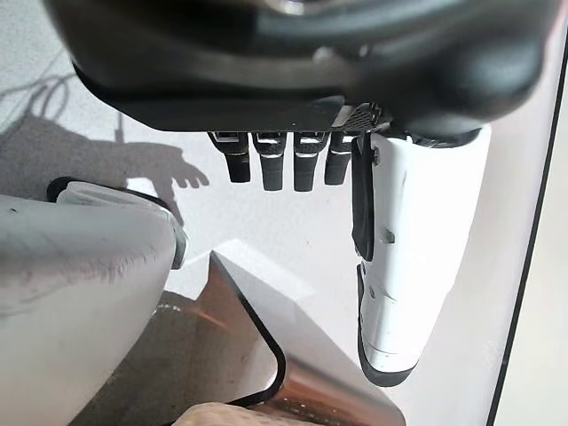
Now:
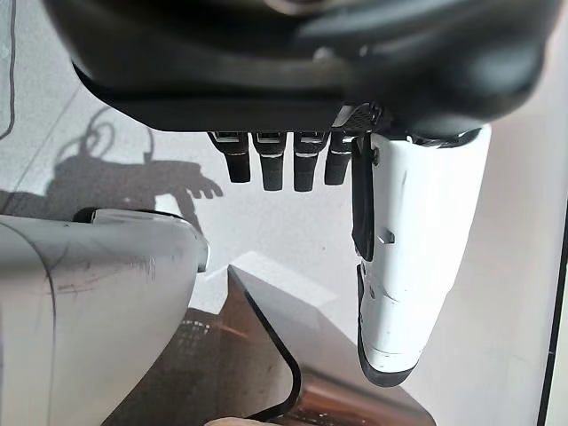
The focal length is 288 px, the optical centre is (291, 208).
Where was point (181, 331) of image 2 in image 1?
[155, 315]
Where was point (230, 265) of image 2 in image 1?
[213, 251]
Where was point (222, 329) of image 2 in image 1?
[198, 316]
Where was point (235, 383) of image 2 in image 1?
[207, 371]
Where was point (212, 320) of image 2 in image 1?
[189, 306]
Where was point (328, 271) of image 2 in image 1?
[310, 265]
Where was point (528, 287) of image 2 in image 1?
[493, 299]
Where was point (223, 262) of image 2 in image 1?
[205, 247]
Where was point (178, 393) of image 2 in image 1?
[147, 378]
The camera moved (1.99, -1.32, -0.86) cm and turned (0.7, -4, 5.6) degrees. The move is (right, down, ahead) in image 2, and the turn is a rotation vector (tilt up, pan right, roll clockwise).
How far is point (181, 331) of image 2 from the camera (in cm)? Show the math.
Same point in image 1: (155, 315)
Lens distortion: small
With the camera's turn undone = (155, 315) rotated by (-0.7, 4, -5.6) degrees = (189, 327)
Shift in x = 189 - 181 = 8 px, too small to triangulate
Estimated depth ≈ 57.8 cm
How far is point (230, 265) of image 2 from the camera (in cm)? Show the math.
Same point in image 1: (213, 251)
Lens distortion: small
With the camera's turn undone = (213, 251) rotated by (-0.7, 4, -5.6) degrees = (239, 260)
Shift in x = 239 - 230 = 9 px, too small to triangulate
Estimated depth ≈ 63.7 cm
